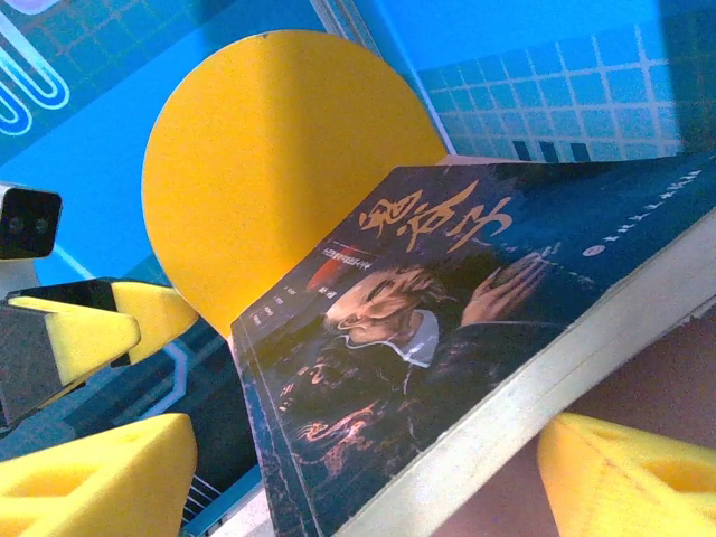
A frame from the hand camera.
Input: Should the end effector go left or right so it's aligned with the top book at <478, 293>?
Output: right
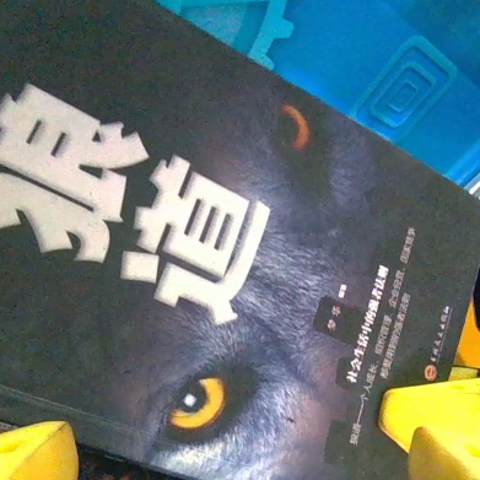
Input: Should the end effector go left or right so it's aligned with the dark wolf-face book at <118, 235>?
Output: left
